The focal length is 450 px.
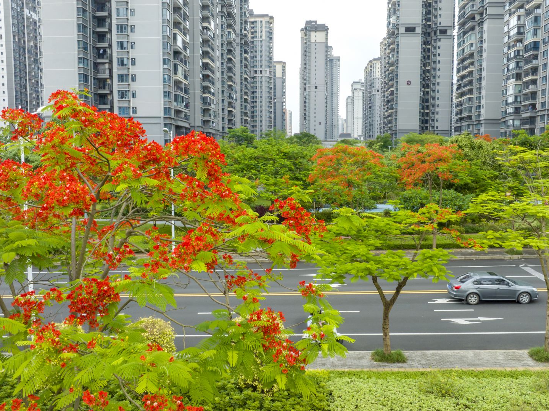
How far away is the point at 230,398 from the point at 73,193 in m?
5.70

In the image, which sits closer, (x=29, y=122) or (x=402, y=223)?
(x=29, y=122)

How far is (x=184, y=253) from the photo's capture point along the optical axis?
589cm

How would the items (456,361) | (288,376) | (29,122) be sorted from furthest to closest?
(456,361)
(29,122)
(288,376)

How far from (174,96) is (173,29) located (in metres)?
7.41

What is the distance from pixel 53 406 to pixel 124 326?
1.62 metres

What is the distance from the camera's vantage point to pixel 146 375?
4.31m

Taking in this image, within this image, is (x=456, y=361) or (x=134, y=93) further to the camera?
(x=134, y=93)

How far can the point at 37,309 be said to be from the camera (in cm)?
578

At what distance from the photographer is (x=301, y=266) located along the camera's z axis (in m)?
26.5

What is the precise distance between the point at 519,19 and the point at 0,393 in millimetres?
78080

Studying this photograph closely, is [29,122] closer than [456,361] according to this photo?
Yes

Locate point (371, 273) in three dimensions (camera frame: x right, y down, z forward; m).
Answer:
(2.57, 1.81, 11.85)

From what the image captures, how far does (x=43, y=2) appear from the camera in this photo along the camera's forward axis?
4780 centimetres

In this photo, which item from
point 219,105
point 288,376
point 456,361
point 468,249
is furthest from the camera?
point 219,105

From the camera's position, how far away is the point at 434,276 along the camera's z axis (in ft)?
39.6

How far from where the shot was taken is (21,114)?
6899 millimetres

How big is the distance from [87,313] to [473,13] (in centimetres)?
8993

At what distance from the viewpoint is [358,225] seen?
25.2 feet

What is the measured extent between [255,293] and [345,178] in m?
20.9

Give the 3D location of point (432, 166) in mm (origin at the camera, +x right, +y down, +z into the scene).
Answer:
(9527, -2345, 26749)

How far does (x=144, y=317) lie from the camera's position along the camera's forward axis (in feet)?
55.3

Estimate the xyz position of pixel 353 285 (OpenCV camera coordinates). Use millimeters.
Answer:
(3921, 3991, 22171)
